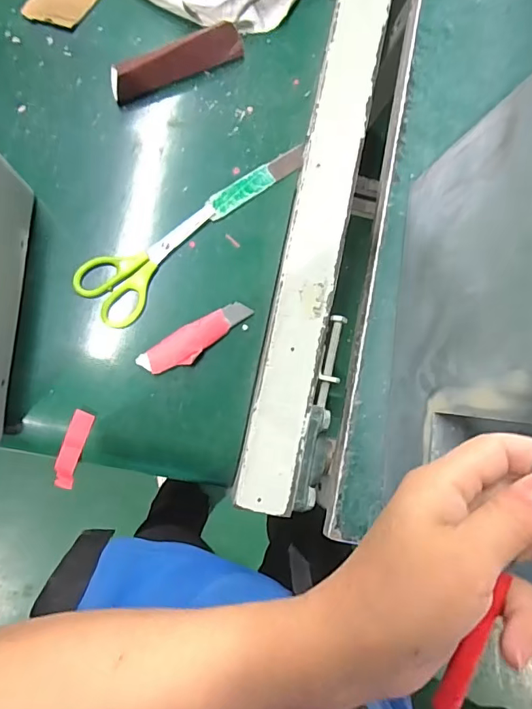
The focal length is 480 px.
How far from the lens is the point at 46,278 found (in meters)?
0.393

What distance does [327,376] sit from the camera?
17.02 inches

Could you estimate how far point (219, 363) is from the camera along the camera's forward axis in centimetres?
40.7

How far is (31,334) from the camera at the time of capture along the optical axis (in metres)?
0.386

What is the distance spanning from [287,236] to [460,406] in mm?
205

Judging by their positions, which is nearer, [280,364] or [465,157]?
[465,157]

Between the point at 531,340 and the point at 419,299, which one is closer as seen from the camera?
the point at 531,340

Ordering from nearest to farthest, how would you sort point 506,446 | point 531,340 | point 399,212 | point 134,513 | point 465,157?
point 506,446 → point 531,340 → point 465,157 → point 399,212 → point 134,513

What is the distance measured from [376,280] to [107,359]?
0.250 meters

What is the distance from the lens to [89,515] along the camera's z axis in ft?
4.126

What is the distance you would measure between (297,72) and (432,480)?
0.396 m

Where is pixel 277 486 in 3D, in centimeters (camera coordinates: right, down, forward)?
(1.0, 11.1, 40.2)

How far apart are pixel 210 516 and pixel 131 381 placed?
715 millimetres

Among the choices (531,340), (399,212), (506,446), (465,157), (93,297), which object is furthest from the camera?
(399,212)

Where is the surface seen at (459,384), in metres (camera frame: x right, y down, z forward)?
(0.132, 0.021, 0.325)

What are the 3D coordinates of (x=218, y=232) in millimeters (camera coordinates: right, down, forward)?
(-41, -106, 414)

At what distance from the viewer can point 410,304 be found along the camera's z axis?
41.8 cm

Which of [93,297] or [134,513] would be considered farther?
[134,513]

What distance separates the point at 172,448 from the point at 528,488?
0.938 ft

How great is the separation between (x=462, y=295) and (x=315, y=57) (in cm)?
26.8

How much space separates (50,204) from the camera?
0.402 m

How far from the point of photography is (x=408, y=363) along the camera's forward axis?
40.7cm

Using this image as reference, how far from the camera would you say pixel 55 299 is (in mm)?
389
